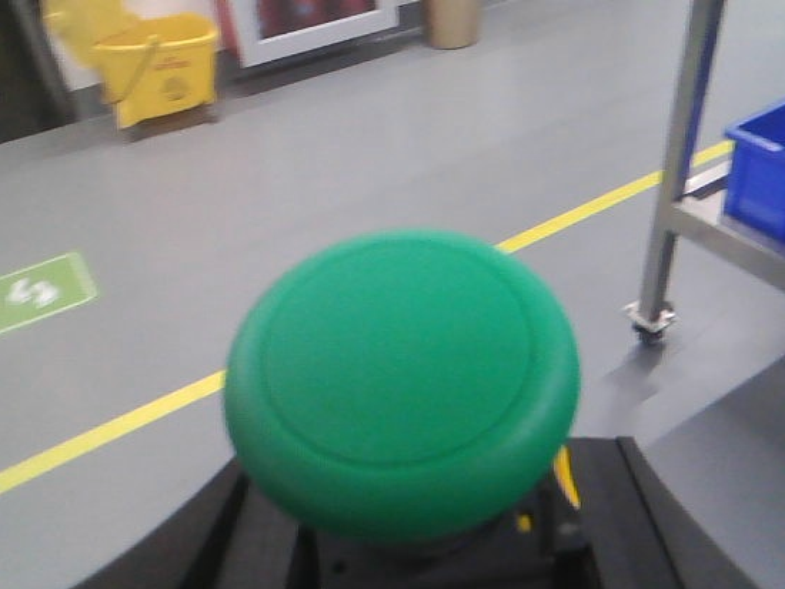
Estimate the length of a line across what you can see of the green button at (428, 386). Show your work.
Physical size ≈ 4.1 cm
Edges: (226, 386), (577, 386)
Size in the image = 577 - 226 = 351 px
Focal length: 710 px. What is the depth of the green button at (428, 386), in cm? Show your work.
Distance = focal length * physical size / size in the image = 710 * 4.1 / 351 = 8.3 cm
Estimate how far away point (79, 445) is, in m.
1.495
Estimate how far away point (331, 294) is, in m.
0.091
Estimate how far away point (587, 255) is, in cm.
188.0
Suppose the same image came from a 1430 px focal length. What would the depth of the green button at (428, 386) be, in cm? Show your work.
Distance = focal length * physical size / size in the image = 1430 * 4.1 / 351 = 16.7 cm
